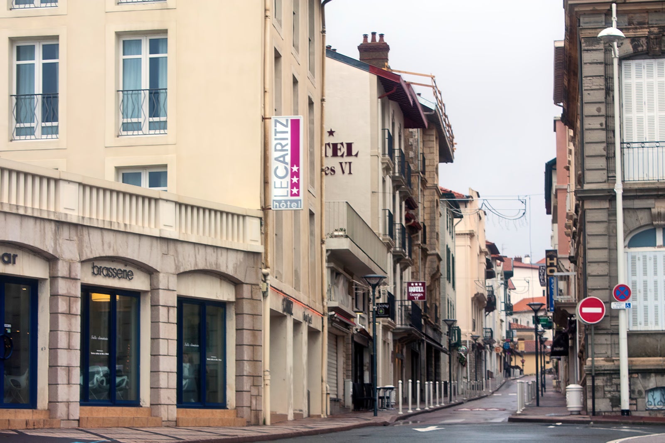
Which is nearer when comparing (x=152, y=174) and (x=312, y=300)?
(x=152, y=174)

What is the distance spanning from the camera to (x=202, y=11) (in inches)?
914

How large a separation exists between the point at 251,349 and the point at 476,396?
118 feet

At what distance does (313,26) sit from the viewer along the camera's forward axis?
29.8 m

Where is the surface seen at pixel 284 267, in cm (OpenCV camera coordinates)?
(-115, 110, 2488)

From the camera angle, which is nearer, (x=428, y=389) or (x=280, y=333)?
(x=280, y=333)

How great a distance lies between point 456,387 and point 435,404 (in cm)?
2311

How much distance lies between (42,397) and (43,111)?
29.8 feet

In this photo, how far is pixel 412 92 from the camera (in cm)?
4541

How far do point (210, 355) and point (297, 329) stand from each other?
19.2ft

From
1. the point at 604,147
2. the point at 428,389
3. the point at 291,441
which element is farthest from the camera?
the point at 428,389

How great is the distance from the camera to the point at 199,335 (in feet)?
67.5

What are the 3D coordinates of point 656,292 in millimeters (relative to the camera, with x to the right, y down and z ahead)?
(7886, 1737, 25625)

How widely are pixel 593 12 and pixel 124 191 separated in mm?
13575

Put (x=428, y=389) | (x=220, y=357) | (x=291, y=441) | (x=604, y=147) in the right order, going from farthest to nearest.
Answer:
1. (x=428, y=389)
2. (x=604, y=147)
3. (x=220, y=357)
4. (x=291, y=441)

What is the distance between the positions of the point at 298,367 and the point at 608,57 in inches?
428

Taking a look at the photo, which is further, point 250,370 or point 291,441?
point 250,370

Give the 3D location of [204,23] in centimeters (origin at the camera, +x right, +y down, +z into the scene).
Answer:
(-282, -438, 2319)

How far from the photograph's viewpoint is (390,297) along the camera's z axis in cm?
4250

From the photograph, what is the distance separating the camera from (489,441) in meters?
16.1

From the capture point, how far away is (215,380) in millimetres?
20828

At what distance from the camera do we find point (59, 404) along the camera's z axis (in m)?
16.7

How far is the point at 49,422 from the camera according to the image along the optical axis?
16422mm
